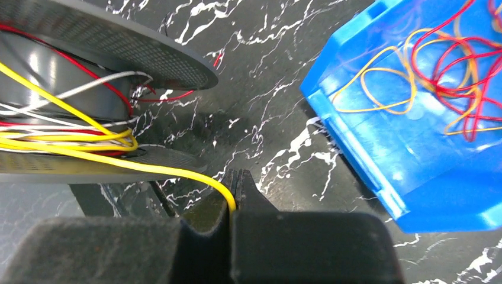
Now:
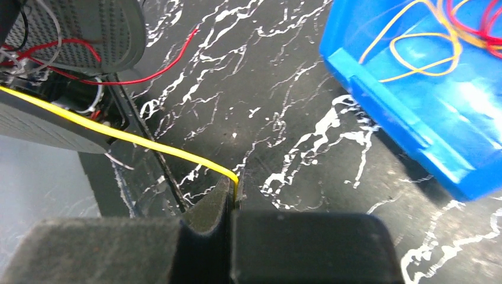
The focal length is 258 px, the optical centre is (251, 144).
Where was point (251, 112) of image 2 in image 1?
[230, 123]
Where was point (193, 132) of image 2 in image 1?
[172, 136]
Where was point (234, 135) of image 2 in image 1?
[214, 143]
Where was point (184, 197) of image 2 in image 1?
[168, 198]
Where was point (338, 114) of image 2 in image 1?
[310, 134]
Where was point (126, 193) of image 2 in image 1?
[107, 189]
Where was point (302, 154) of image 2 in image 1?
[277, 168]
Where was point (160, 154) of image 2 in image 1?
hidden
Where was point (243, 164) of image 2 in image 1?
[223, 171]
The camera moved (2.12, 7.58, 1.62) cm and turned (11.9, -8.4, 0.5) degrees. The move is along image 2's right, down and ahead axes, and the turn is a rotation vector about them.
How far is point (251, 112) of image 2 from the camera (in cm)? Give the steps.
Match in image 1: (230, 123)
Lens distortion: small
Without the rotation = (230, 123) rotated by (-11.9, 8.4, -0.5) degrees = (268, 177)
Parallax in y = 177 - 112 = 65 px
Pixels from centre = 177 - 144 = 33 px
Depth = (focal length * move down - pixels from centre * move ahead) / parallax = (258 * 7.58 - 33 * 1.62) / 65 = (1955.64 - 53.46) / 65 = 1902.18 / 65 = 29.3 cm
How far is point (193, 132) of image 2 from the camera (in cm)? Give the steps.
Match in image 1: (172, 136)
Lens distortion: small
Without the rotation = (172, 136) rotated by (-11.9, 8.4, -0.5) degrees = (211, 190)
Parallax in y = 190 - 132 = 58 px
Pixels from centre = 190 - 144 = 46 px
Depth = (focal length * move down - pixels from centre * move ahead) / parallax = (258 * 7.58 - 46 * 1.62) / 58 = (1955.64 - 74.52) / 58 = 1881.12 / 58 = 32.4 cm
